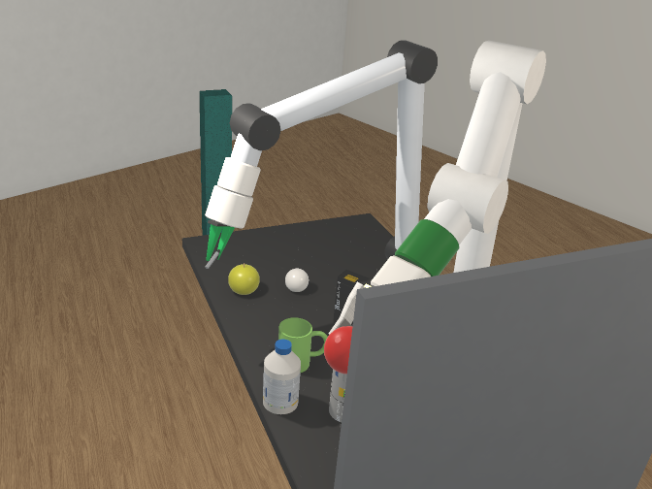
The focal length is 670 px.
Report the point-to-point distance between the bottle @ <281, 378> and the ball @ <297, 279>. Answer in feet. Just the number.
1.3

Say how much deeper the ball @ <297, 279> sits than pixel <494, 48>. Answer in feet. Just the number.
1.7

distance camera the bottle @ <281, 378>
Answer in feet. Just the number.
3.9

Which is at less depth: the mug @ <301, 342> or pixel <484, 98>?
pixel <484, 98>

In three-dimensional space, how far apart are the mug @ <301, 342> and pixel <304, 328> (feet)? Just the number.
0.2

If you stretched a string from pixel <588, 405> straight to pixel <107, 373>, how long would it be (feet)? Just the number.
6.3

